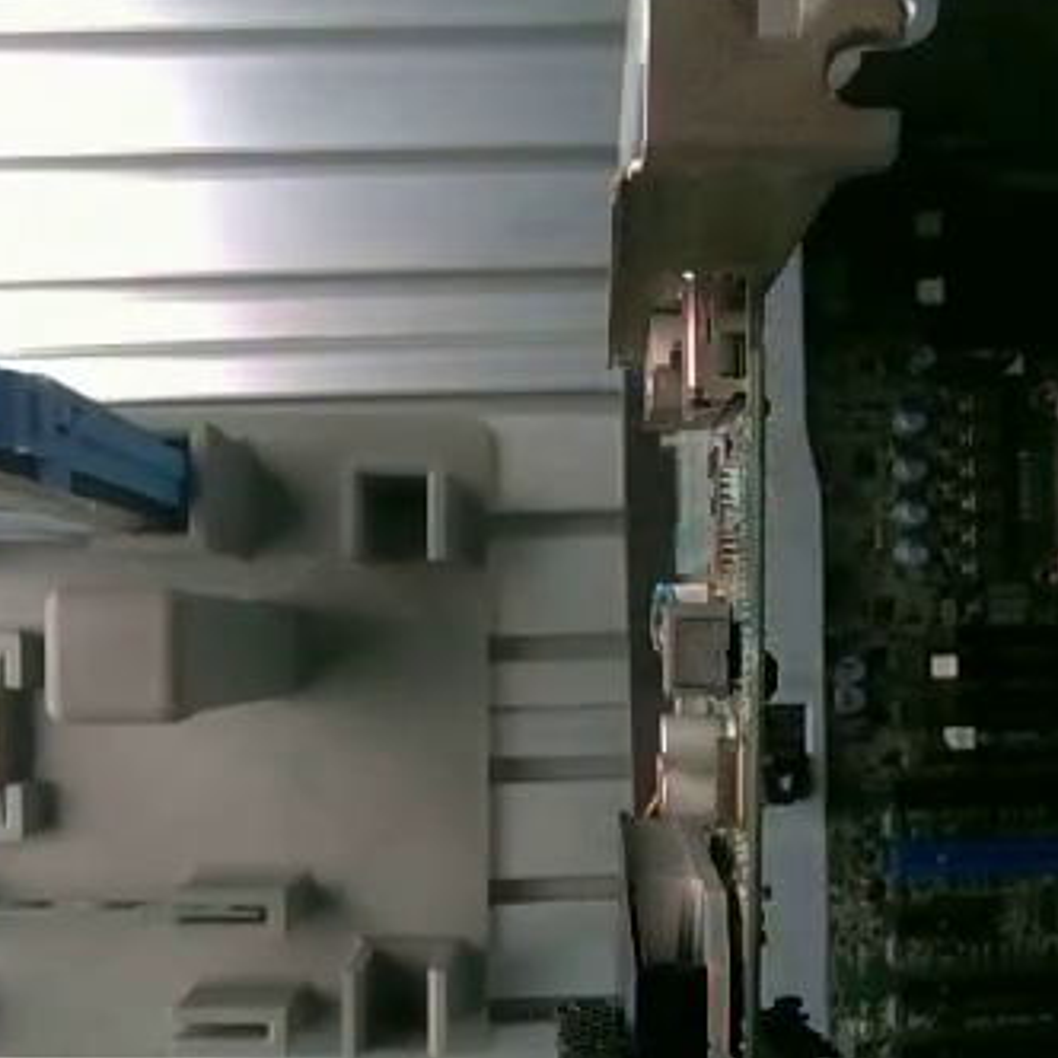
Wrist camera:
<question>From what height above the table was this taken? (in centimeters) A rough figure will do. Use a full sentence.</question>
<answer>The camera is 41 centimeters above the table.</answer>
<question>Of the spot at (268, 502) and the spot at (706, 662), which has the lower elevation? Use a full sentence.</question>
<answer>The one that's lower is the spot at (268, 502).</answer>
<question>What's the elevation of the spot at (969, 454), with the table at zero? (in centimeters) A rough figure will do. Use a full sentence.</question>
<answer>Measured up from the table, the spot at (969, 454) is at 2 centimeters.</answer>
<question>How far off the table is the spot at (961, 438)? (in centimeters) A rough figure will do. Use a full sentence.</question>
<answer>Measured up from the table, the spot at (961, 438) is at 2 centimeters.</answer>
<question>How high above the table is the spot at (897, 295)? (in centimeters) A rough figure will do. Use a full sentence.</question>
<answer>Measured up from the table, the spot at (897, 295) is at 2 centimeters.</answer>
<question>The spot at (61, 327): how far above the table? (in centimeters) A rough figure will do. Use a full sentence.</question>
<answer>Relative to the table, the height of the spot at (61, 327) is 0 centimeters.</answer>
